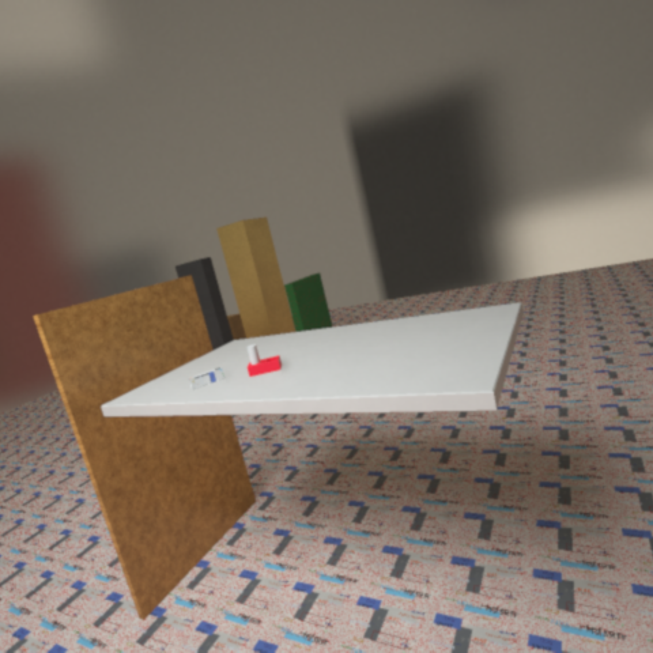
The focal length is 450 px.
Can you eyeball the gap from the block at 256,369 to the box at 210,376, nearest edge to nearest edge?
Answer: 66 millimeters.
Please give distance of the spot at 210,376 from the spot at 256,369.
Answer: 118 millimeters.
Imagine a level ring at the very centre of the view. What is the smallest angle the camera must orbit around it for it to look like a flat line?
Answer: 11°.
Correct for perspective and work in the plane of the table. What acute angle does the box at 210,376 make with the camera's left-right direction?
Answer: 31°.
